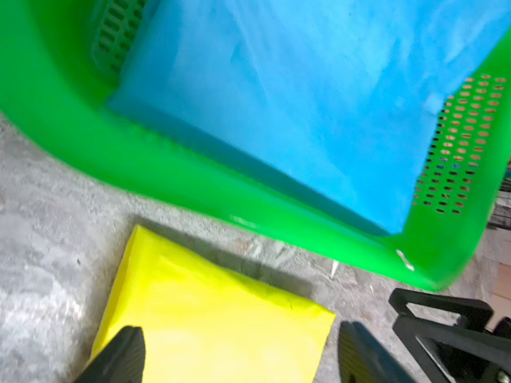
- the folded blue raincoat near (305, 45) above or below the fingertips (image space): Above.
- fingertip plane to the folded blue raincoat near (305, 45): 10.6cm.
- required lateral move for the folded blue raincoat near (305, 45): Right.
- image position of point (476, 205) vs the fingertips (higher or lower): Higher.
